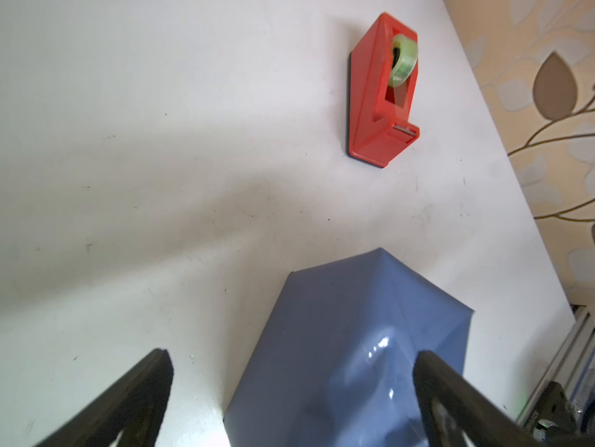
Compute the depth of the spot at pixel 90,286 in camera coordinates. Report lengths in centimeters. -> Around 18.2 centimeters.
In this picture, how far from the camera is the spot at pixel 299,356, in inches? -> The spot at pixel 299,356 sits about 6.0 inches away.
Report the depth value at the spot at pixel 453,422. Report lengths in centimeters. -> 7.8 centimeters from the camera.
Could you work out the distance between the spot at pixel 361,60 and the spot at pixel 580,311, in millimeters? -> Somewhere around 634 millimeters.
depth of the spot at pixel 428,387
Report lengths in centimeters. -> It's 8.5 centimeters away.
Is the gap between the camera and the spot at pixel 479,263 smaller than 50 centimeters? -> Yep.
